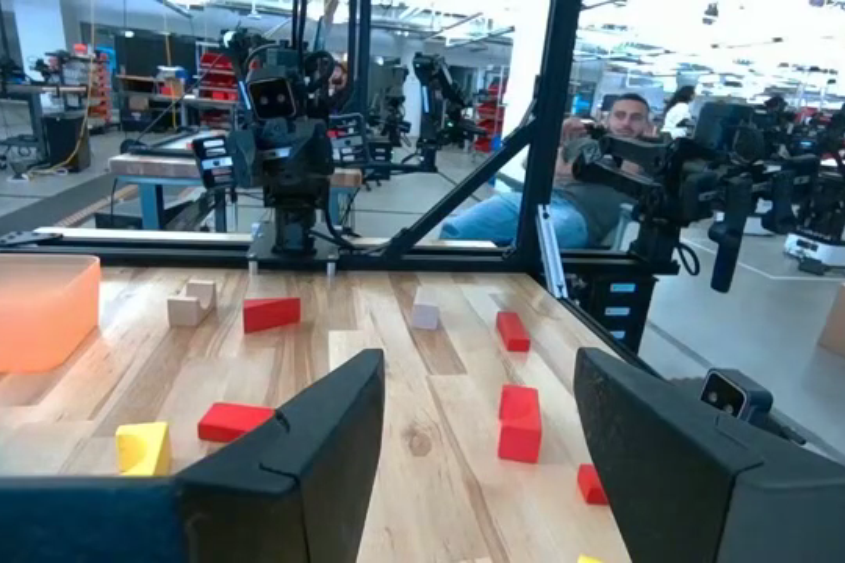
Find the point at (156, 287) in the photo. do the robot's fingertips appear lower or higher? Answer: Lower.
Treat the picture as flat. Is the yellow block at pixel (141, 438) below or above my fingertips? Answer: Below.
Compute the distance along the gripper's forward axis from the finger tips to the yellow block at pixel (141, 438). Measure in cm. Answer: 17.2 centimeters.
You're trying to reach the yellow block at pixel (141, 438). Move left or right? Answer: Left.
